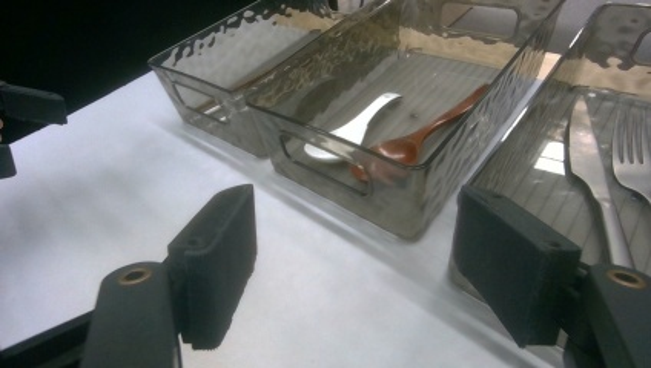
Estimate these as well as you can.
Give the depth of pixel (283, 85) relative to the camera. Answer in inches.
11.5 inches
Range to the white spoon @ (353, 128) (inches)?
12.2 inches
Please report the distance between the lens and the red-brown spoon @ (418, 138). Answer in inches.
11.4 inches
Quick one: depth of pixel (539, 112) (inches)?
9.4 inches
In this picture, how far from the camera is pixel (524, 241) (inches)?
2.7 inches
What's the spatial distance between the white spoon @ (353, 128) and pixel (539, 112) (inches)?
5.8 inches
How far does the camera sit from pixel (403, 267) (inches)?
8.9 inches
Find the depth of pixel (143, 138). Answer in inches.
15.3 inches
